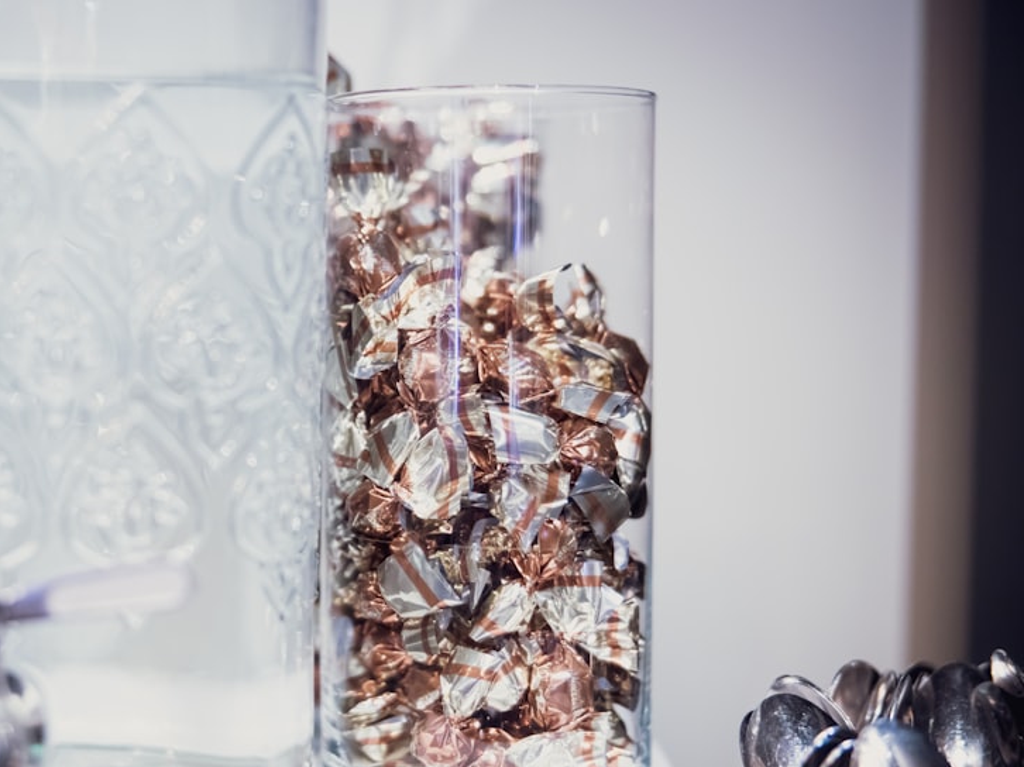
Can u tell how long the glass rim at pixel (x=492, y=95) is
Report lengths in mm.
112 millimetres
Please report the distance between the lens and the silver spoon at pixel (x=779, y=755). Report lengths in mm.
810 millimetres
